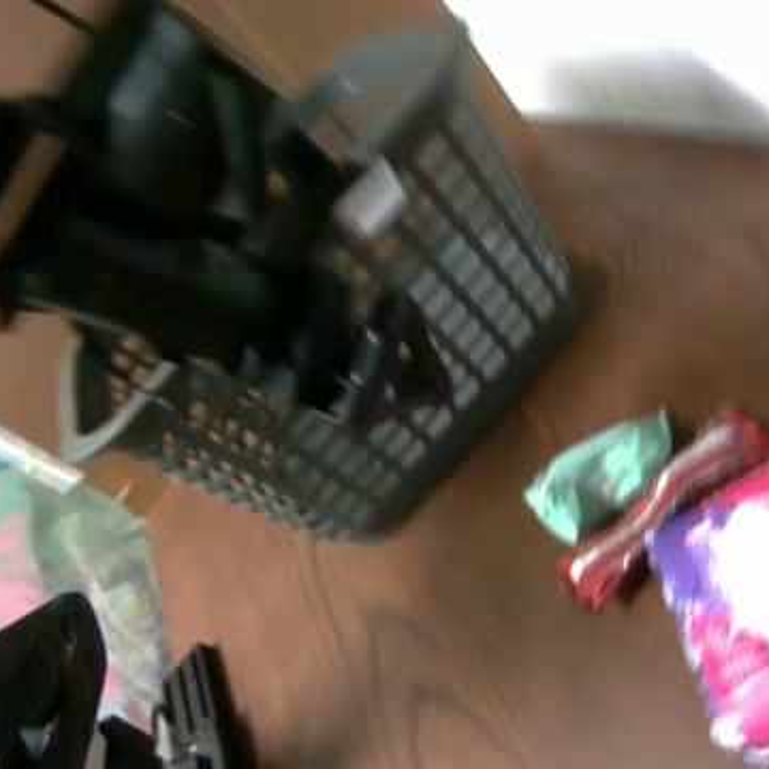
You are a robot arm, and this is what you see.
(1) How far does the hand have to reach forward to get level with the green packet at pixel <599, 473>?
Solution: 355 mm
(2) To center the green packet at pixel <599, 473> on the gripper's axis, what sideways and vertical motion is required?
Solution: right: 119 mm and down: 195 mm
